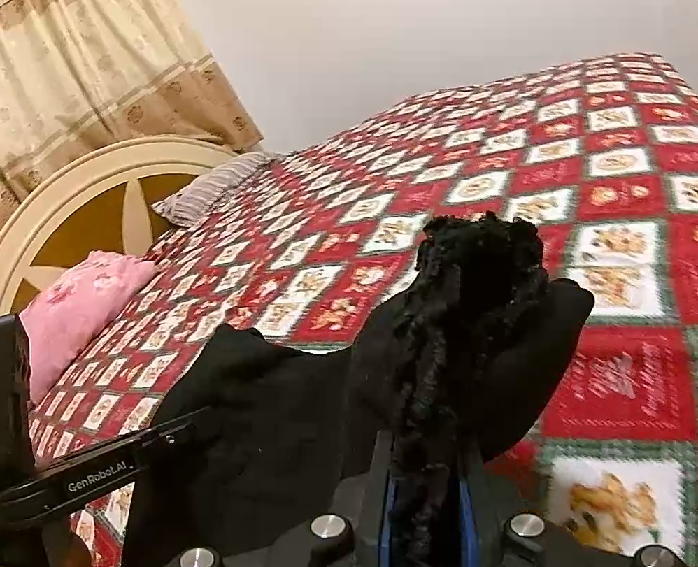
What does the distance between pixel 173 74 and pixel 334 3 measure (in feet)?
3.059

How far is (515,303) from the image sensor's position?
11.5 cm

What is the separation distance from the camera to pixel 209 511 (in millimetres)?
201

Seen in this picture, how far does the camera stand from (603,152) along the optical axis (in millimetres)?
480

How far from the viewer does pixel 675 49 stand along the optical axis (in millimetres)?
1427

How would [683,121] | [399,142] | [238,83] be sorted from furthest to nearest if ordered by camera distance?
[238,83] → [399,142] → [683,121]

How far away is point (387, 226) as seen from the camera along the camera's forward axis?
0.593 meters

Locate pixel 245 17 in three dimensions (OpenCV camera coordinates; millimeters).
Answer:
(-696, -1640, 2239)

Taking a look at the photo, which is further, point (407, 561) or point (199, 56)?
point (199, 56)

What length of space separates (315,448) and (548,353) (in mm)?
140

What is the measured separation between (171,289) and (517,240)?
0.999 metres

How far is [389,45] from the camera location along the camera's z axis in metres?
2.069

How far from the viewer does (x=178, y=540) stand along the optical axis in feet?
0.628

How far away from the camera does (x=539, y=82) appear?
39.50 inches

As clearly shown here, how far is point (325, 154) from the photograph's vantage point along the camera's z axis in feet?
4.636

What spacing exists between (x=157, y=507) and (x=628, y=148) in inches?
24.30

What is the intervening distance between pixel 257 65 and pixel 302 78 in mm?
327

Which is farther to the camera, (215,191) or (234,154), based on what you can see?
(234,154)

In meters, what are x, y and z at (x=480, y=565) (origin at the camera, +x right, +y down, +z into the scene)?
(0.021, 0.049, 0.061)

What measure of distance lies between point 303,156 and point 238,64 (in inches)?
48.72

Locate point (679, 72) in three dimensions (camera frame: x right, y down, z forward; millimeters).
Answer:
(1557, -1131, 1480)

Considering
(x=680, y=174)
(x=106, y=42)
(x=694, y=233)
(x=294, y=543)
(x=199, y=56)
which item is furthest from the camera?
(x=199, y=56)

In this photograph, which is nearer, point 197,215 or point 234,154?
point 197,215
